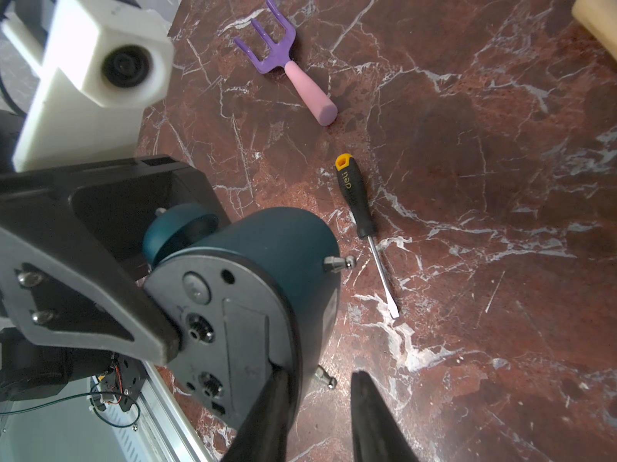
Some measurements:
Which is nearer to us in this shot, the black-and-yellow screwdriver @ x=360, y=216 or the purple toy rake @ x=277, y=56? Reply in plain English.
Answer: Going with the black-and-yellow screwdriver.
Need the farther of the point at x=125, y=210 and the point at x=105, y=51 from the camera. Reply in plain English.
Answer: The point at x=125, y=210 sits farther back.
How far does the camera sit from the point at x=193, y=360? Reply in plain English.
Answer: Around 0.110 m.
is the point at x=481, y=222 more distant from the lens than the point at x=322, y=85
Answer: No
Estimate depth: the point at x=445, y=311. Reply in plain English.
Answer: 0.224 m or so.
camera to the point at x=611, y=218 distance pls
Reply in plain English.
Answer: Its depth is about 0.179 m.
